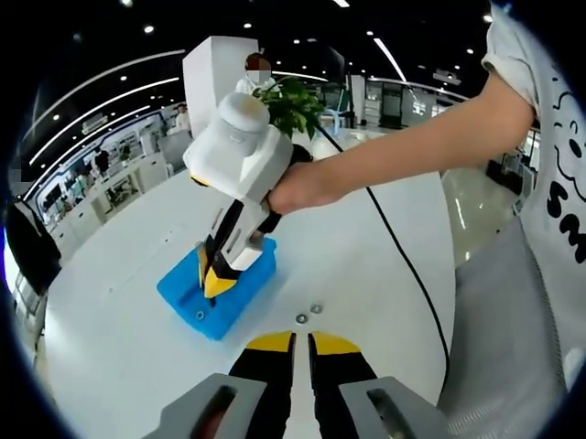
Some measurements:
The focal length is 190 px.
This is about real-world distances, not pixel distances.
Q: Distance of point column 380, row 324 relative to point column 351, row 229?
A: approximately 20.5 cm
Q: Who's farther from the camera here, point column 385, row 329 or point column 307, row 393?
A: point column 385, row 329
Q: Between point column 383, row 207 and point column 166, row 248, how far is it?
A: approximately 52.7 cm
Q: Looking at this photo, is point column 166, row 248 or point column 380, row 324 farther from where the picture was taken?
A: point column 166, row 248
